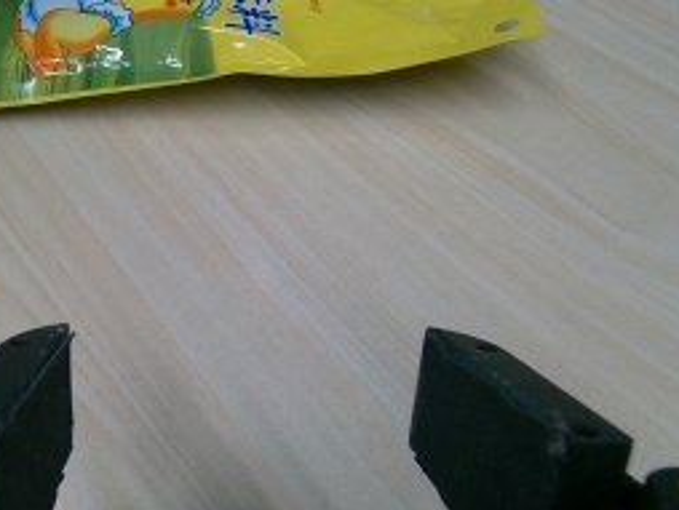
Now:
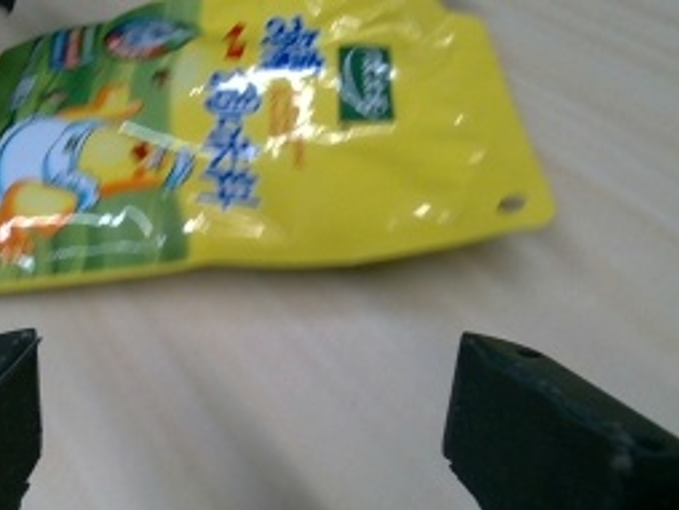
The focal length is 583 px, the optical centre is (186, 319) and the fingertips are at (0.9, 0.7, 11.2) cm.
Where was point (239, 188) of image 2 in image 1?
[262, 21]
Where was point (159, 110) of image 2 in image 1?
out of view
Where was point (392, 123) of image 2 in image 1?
out of view
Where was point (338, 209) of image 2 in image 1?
[350, 39]
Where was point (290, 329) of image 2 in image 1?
[302, 141]
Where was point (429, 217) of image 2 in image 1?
[432, 39]
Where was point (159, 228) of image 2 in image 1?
[187, 50]
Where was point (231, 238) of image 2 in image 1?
[253, 58]
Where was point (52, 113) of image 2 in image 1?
out of view
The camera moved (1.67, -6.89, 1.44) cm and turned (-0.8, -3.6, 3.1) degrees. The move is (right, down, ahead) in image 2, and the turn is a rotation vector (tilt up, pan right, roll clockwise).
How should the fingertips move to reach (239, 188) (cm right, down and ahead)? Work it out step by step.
In image 1: (262, 21)
Lens distortion: small
With the camera's turn undone = (262, 21) rotated by (0.8, 3.6, -3.1) degrees = (283, 3)
Parallax in y = 3 − 188 = -185 px
Pixels from centre = 3 − 319 = -316 px
Depth = (focal length × move down − pixels from centre × move ahead) ÷ parallax = (583 × (-6.89) − (-316) × 1.44) ÷ (-185) = (-4016.87 − (-455.04)) ÷ (-185) = -3561.83 ÷ (-185) = 19.3 cm
Right of the camera = (x − centre x) × depth ÷ focal length = (239 − 186) × 19.3 ÷ 583 = 1.8 cm
Down from the camera = (y − centre y) × depth ÷ focal length = (188 − 319) × 19.3 ÷ 583 = -4.3 cm
From the fingertips = (right, down, depth) − fingertips = (1.8, -4.3, 19.3) − (0.9, 0.7, 11.2) = (0.9, -5.0, 8.1) cm
Between the fingers? no
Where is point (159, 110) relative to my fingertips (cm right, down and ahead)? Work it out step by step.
In image 1: out of view, so can't triangulate
Depth by eye ≈ 20.6 cm
Right of the camera = (x − centre x) × depth ÷ focal length = (159 − 186) × 20.6 ÷ 583 = -1.0 cm
Down from the camera = (y − centre y) × depth ÷ focal length = (110 − 319) × 20.6 ÷ 583 = -7.4 cm
From the fingertips = (right, down, depth) − fingertips = (-1.0, -7.4, 20.6) − (0.9, 0.7, 11.2) = (-1.9, -8.1, 9.4) cm
Between the fingers? no
